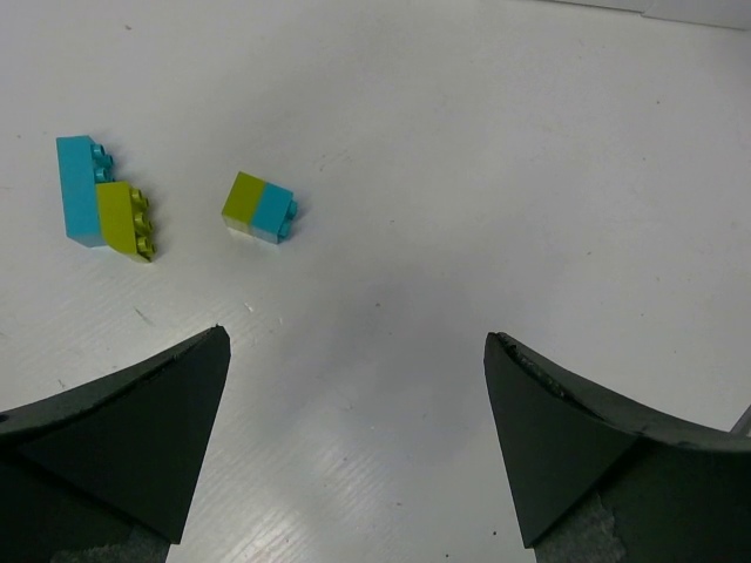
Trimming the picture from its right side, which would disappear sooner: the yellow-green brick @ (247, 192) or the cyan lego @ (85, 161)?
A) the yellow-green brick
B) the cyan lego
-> A
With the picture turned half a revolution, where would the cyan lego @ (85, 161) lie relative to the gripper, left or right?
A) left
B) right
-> B
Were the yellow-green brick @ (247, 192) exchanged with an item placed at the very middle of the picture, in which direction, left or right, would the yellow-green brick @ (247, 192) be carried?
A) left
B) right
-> B
